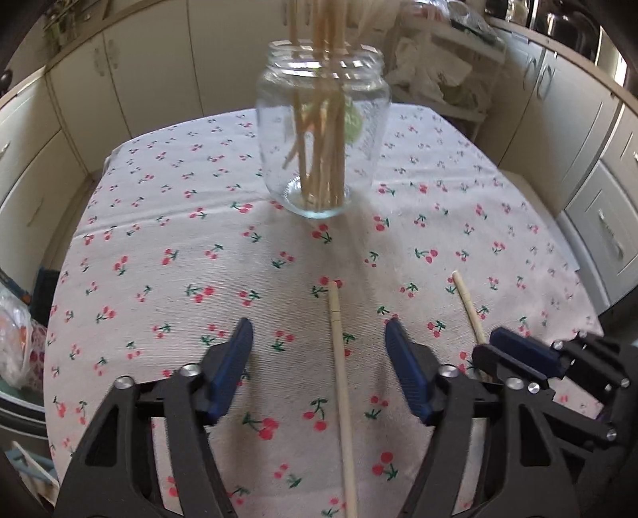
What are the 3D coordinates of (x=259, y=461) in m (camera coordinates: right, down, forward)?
(-0.029, 0.101, 0.090)

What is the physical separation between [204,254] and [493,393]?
0.180 m

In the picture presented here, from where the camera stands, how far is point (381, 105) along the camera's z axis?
0.117m

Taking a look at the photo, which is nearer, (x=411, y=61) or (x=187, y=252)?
(x=187, y=252)

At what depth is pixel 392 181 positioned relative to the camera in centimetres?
21.3

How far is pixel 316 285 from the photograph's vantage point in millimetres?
151

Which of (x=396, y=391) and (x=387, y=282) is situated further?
(x=387, y=282)

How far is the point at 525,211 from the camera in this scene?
0.204 m

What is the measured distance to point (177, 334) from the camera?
12.5 centimetres

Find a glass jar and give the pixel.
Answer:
(323, 131)

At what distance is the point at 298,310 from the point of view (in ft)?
0.463

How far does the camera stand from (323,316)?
0.140 m

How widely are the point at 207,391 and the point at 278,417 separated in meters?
0.054

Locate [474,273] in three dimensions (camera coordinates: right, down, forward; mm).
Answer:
(119, 11, 159)

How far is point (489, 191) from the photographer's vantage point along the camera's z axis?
0.218 metres

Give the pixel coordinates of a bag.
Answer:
(15, 342)

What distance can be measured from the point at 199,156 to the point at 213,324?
188 mm

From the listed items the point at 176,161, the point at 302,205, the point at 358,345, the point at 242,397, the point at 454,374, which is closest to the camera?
the point at 454,374

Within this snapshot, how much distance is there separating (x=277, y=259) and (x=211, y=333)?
0.210 ft
